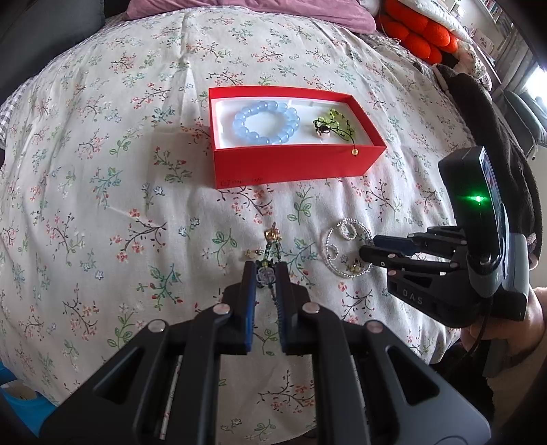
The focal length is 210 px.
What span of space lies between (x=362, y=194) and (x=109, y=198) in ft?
0.921

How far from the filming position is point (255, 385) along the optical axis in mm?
139

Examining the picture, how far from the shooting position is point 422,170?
267 mm

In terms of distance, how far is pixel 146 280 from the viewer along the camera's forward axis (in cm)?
15.7

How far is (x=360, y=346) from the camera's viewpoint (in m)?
0.061

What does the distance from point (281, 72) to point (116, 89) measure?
26.7 cm

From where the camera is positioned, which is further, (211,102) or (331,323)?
(211,102)

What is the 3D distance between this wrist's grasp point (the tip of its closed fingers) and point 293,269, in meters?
0.065

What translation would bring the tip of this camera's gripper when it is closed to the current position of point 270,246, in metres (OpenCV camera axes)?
(0.006, -0.006, 0.062)

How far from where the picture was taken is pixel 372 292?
0.606 feet

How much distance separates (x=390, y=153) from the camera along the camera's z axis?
0.860 feet

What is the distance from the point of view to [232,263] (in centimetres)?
18.0

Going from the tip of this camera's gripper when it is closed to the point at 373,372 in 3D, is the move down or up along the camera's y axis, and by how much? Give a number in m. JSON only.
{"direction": "down", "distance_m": 0.016}

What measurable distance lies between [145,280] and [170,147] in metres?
0.139

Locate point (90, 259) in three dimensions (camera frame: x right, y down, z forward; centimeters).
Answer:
(-16.6, 4.2, 14.7)

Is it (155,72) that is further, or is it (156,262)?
(155,72)

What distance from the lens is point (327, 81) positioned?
0.298 meters

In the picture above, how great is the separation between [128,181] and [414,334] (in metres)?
0.363

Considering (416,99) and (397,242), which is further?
(416,99)

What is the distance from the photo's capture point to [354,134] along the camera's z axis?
0.712ft

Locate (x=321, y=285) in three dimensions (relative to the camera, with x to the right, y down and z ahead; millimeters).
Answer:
(53, 65, 183)

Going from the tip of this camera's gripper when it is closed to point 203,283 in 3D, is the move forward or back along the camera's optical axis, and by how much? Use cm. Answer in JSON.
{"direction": "forward", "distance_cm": 3.8}

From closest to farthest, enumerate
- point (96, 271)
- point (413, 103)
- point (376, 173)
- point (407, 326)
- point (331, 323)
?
1. point (331, 323)
2. point (96, 271)
3. point (407, 326)
4. point (376, 173)
5. point (413, 103)

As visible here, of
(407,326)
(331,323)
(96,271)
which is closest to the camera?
(331,323)

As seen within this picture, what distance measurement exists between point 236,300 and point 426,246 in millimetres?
185

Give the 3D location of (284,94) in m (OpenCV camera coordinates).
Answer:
(0.022, -0.137, 0.210)

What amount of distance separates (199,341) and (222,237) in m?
0.129
